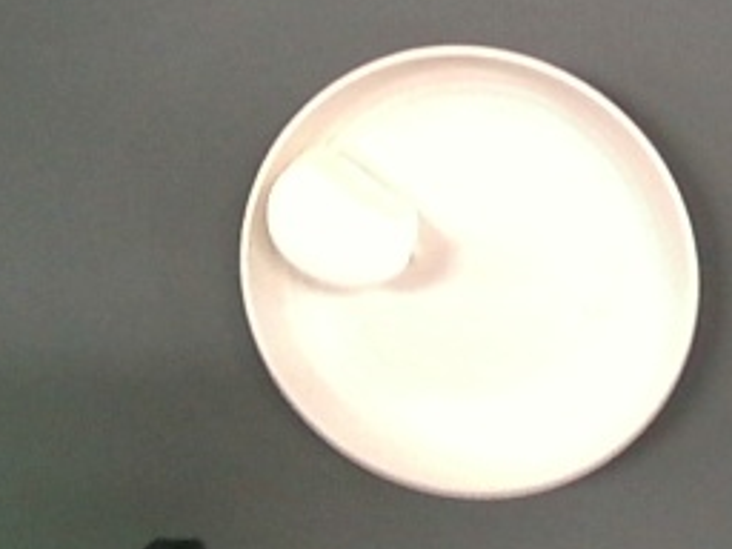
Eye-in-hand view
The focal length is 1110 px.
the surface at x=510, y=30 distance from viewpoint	464 millimetres
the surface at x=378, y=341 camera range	508 millimetres
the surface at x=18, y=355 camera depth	568 millimetres
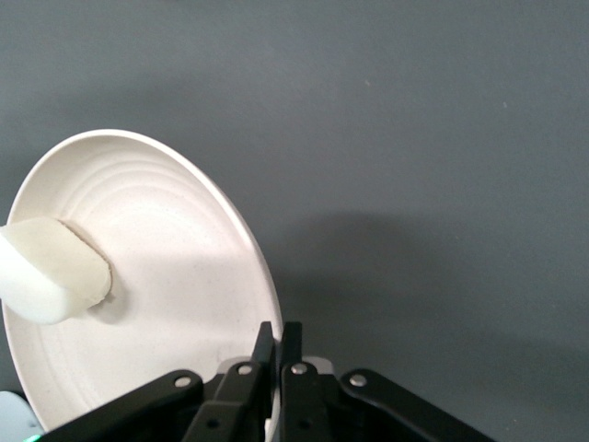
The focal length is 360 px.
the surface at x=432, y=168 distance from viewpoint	294 millimetres
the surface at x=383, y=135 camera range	304 millimetres
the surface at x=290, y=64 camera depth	322 millimetres
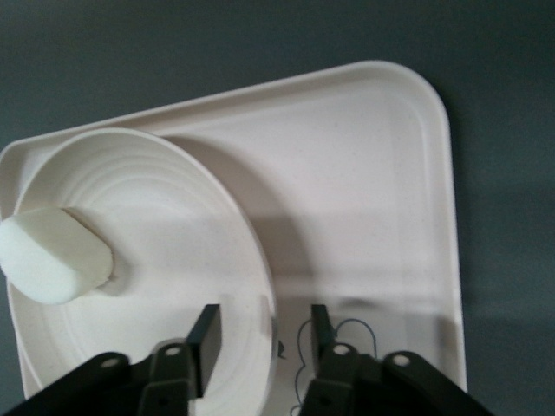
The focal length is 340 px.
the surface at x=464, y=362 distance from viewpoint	149 millimetres
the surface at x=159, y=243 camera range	203 millimetres
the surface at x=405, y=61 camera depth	152 millimetres
